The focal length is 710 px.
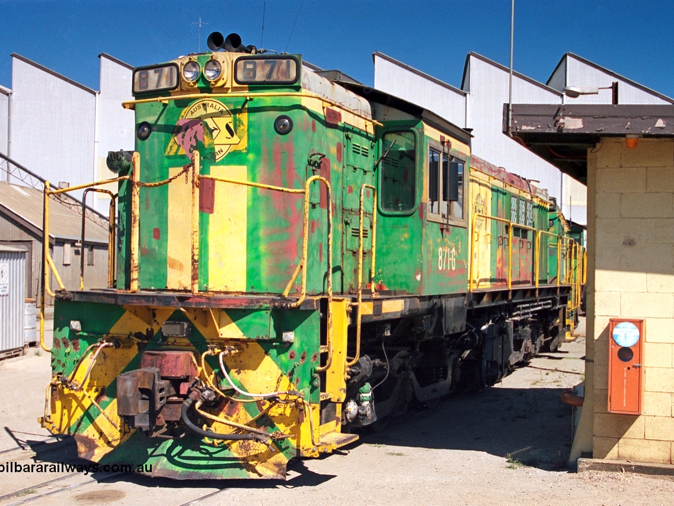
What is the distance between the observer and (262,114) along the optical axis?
628cm

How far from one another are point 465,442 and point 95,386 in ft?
13.1

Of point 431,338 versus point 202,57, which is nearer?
point 202,57

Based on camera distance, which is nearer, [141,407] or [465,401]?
[141,407]

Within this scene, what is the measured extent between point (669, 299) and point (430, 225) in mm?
2384

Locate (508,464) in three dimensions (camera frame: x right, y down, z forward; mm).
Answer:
(1638, 2011, 6799)

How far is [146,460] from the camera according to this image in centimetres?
587

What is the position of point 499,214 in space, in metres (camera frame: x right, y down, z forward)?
(2.62, -0.62, 11.51)

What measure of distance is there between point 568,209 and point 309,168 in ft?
82.2

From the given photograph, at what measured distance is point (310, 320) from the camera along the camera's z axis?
569 centimetres

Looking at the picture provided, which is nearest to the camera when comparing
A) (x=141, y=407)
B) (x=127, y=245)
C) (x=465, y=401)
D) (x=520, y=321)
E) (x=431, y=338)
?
(x=141, y=407)

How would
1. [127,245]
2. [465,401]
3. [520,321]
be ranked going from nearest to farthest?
[127,245] < [465,401] < [520,321]

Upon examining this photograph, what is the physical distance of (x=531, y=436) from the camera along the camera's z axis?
318 inches

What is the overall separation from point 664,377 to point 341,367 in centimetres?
287

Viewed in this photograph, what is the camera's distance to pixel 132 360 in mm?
6068

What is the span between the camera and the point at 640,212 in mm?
6427

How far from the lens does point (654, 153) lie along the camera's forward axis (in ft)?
21.1

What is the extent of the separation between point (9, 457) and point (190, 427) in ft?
8.82

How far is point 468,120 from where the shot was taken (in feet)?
94.5

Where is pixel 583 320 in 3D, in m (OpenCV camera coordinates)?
(9.69, 2.64, 28.13)

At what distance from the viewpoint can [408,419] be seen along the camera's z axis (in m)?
8.98

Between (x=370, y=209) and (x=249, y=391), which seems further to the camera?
(x=370, y=209)

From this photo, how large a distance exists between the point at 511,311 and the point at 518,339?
38.7 inches
